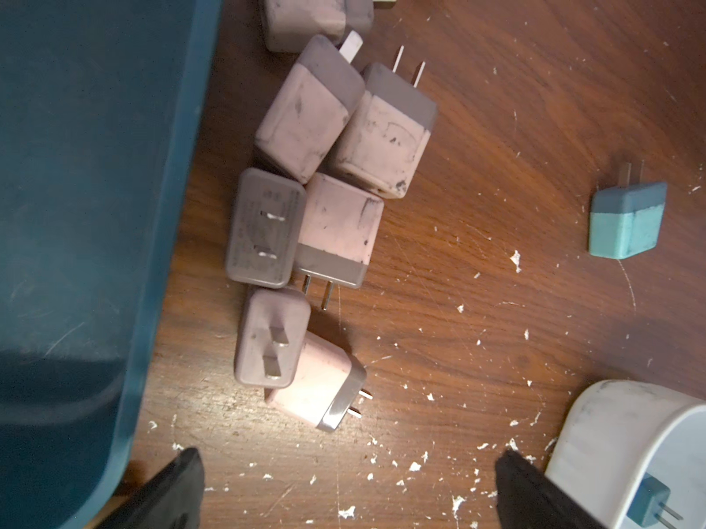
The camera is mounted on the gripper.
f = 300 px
Input: Quick one: depth of the dark teal box seen at (36, 182) in cm?
Output: 12.1
Input: From point (78, 375), how far is the dark teal box seen at (36, 182) in cm?
Output: 8.4
Input: Between point (78, 375) and point (468, 278), how much farther out is the latter in cm?
Output: 7.4
Input: How far do you reckon point (394, 511) is from point (435, 166) in cm?
Output: 25.2
Input: For the log: distance between point (598, 174) and point (612, 232) in cm?
Output: 4.3
Input: Give the depth of point (435, 166) relative to the camera. Give it in cm.
Output: 18.5
Input: Tell me which of point (257, 97) and point (612, 232) is more distant from the lens.
Output: point (612, 232)
Input: Where along the depth axis is point (598, 174), counting from the camera in cm?
Output: 23.5
